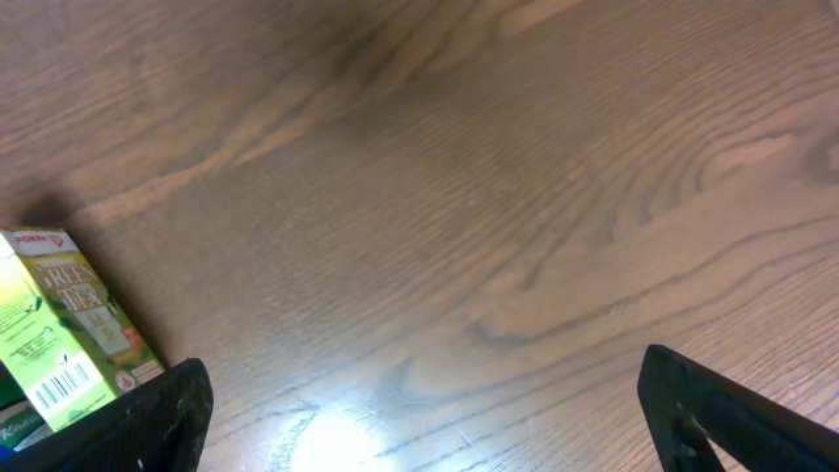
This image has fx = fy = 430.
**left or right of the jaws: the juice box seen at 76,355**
Measured against the claw, the juice box seen at 76,355 lies left.

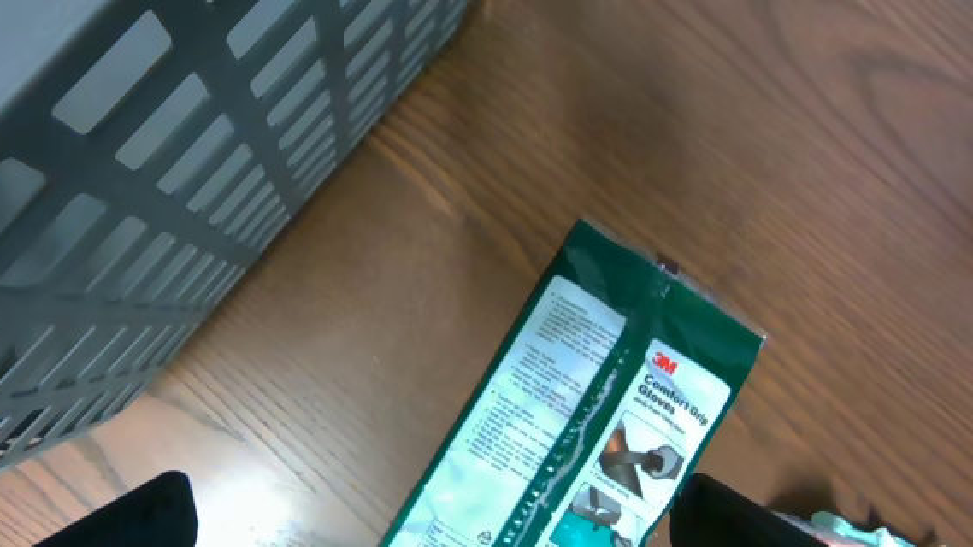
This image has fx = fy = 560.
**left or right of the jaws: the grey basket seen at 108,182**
Measured against the claw, the grey basket lies left.

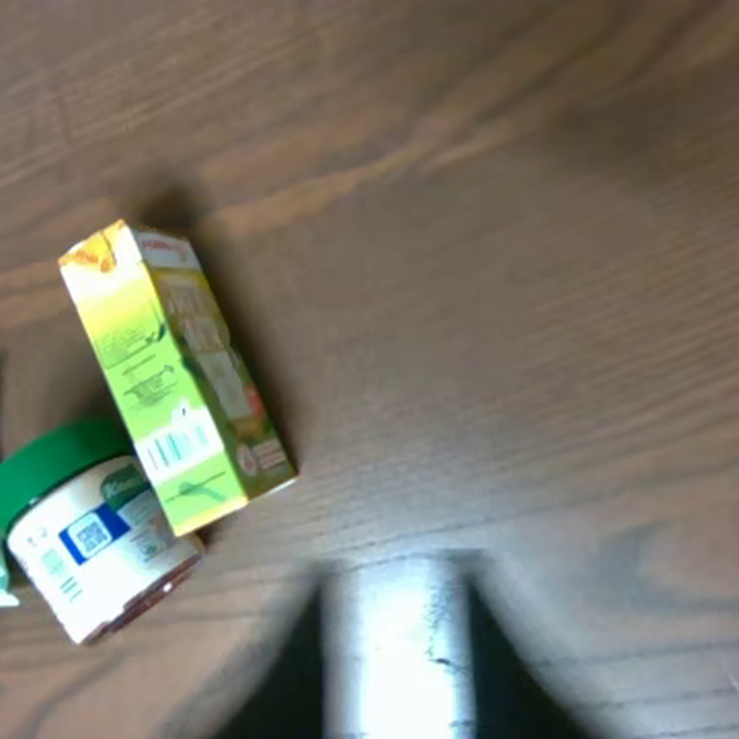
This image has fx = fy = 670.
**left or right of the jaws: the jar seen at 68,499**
Measured against the claw, the jar seen at 68,499 lies left.

